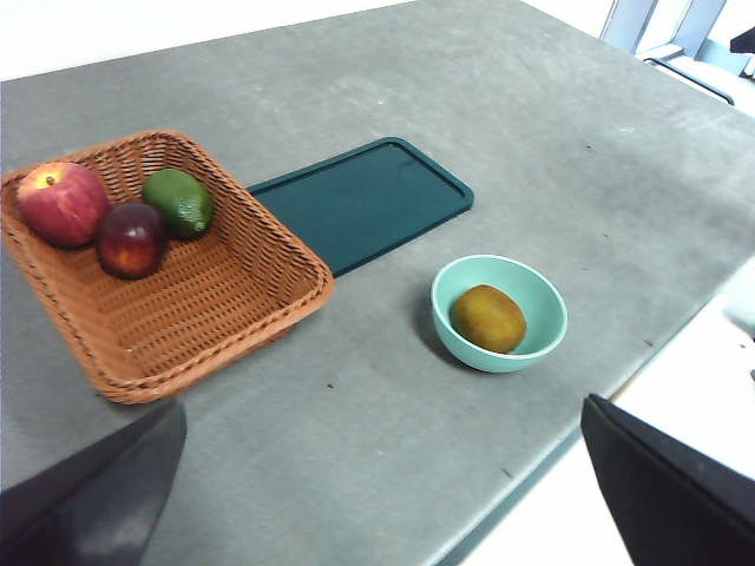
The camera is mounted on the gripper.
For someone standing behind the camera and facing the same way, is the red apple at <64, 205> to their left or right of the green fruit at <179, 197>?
left
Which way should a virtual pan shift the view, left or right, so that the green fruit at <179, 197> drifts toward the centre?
left
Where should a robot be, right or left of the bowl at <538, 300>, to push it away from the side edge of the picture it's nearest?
right
